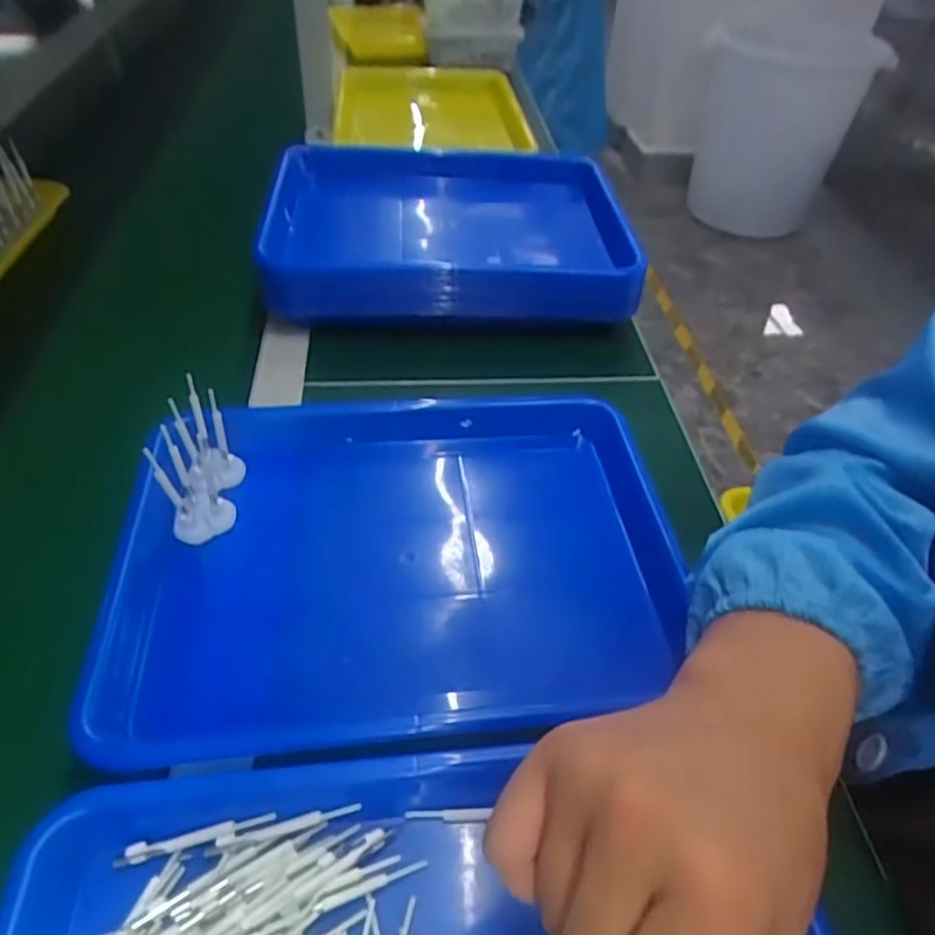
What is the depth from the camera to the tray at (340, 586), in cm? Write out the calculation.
Opposite edges: (92, 632), (685, 567)
True span parallel to the image plane ≈ 38.9 cm
Span in the image = √((685 − 92)² + (632 − 567)²) = 597 px
Focal length ≈ 690 px
Depth = focal length × true span ÷ span in the image = 690 × 38.9 ÷ 597 = 45.0 cm
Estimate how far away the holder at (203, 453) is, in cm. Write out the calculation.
Opposite edges: (169, 398), (221, 535)
True span parallel to the image plane ≈ 9.3 cm
Span in the image = √((221 − 169)² + (535 − 398)²) = 147 px
Depth = focal length × true span ÷ span in the image = 690 × 9.3 ÷ 147 = 43.7 cm
